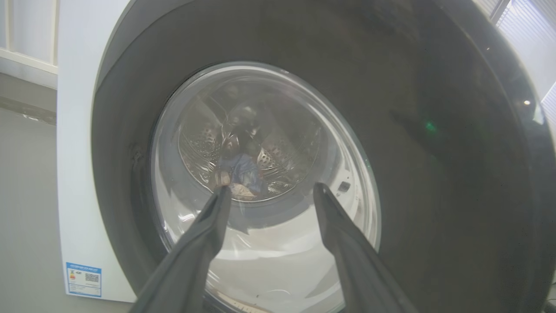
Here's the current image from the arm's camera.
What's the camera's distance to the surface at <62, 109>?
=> 10.9 inches
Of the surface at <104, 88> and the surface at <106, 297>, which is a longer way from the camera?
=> the surface at <106, 297>
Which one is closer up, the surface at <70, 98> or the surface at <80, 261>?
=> the surface at <70, 98>
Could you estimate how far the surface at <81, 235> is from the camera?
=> 14.7 inches
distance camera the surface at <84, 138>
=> 11.7 inches
